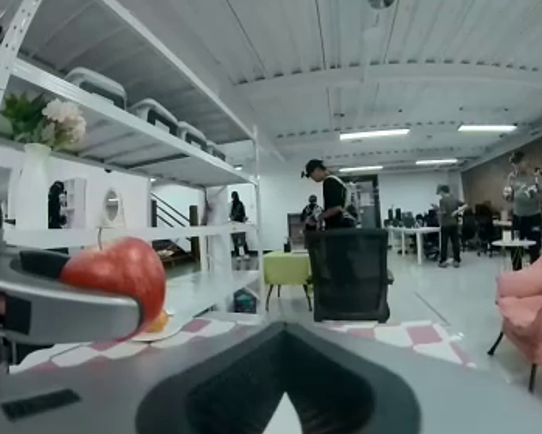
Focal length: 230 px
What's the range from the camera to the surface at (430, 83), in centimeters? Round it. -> Maybe 252 cm.
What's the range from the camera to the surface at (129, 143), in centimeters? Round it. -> Maybe 102 cm.
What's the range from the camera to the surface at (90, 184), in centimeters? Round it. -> Maybe 420 cm.
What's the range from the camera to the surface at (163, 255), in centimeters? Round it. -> Maybe 248 cm.
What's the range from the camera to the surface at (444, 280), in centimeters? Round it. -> Maybe 282 cm.
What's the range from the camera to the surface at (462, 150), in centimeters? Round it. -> Maybe 425 cm.
